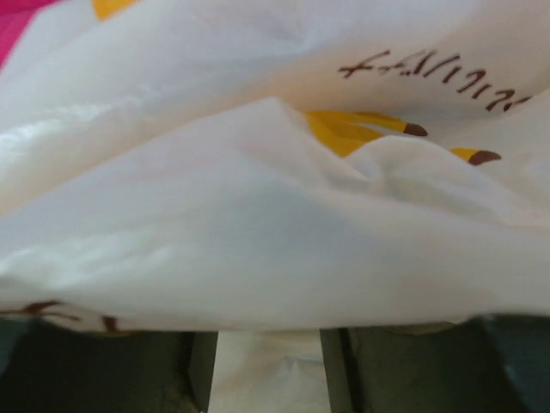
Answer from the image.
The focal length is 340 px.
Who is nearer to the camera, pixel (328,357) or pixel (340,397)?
pixel (340,397)
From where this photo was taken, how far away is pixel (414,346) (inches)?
1.8 in
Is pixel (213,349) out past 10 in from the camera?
no
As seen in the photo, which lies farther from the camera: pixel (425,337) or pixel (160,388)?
pixel (160,388)
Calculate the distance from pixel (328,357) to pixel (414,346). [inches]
3.0 in
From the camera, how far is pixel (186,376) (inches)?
3.3 in
